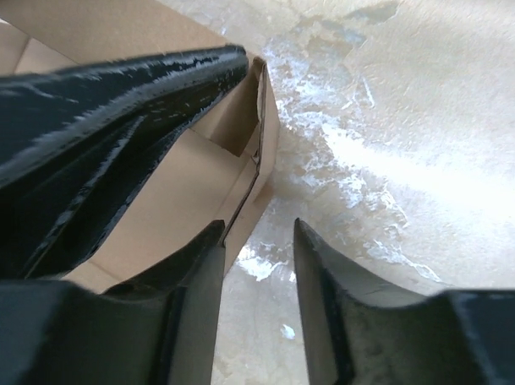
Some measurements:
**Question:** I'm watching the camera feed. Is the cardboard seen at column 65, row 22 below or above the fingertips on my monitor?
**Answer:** above

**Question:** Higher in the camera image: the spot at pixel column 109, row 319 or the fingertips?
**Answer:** the fingertips

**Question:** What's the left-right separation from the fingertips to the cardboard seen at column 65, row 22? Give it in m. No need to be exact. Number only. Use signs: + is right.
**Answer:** -0.06

